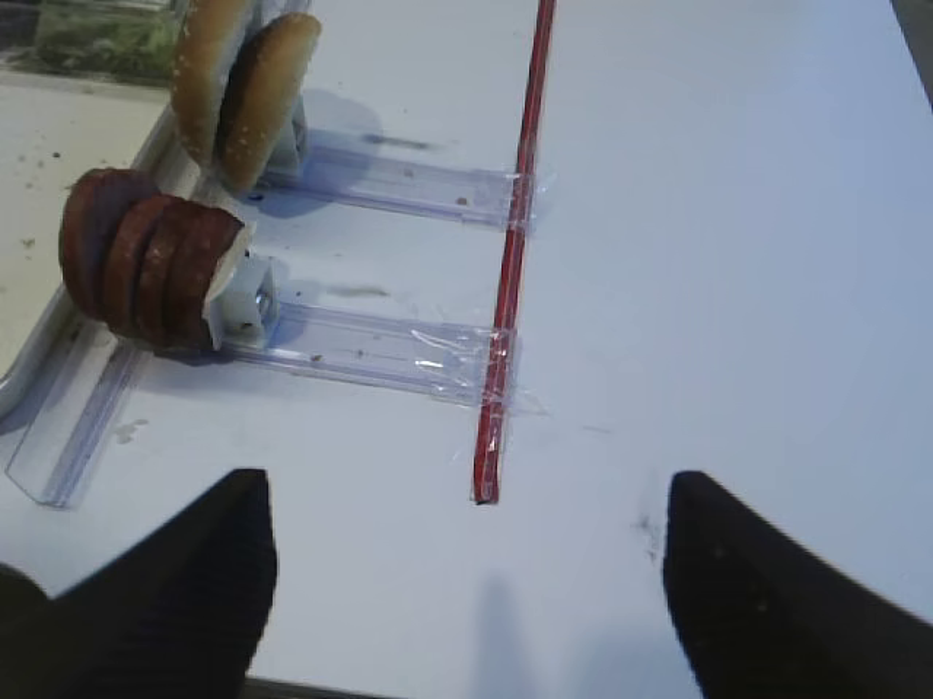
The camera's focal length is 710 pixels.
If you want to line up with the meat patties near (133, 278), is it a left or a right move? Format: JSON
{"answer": "left"}

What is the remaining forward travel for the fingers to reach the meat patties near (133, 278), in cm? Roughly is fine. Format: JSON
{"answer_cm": 17}

